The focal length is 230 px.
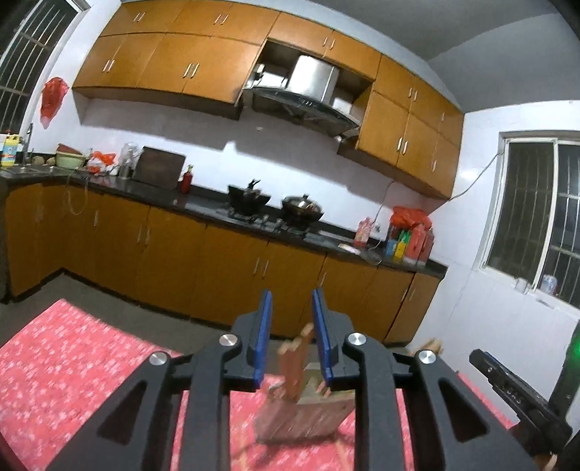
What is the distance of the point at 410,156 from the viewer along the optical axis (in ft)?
5.453

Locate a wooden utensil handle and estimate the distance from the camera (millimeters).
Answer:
[293,366], 191 millimeters

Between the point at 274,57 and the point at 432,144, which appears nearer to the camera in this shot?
the point at 274,57

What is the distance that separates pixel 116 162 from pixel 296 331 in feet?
6.725

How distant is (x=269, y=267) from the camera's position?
1412 mm

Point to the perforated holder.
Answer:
(304,415)

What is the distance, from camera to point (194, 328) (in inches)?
53.59

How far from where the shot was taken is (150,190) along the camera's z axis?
1390 mm

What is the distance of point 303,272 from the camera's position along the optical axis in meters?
1.458

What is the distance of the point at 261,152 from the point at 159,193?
86.6cm

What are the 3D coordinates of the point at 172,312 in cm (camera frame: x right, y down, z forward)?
(-81.0, 52.9, 139.2)

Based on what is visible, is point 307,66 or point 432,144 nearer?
point 307,66

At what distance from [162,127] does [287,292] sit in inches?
65.67

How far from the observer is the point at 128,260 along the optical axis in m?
1.227

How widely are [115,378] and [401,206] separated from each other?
7.882 ft

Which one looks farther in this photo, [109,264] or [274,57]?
[274,57]

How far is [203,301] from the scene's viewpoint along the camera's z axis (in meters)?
1.381

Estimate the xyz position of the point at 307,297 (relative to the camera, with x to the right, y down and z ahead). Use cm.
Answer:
(11.4, 41.0, 150.5)

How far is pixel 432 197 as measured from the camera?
81.48 inches

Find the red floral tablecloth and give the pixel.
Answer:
(73, 363)
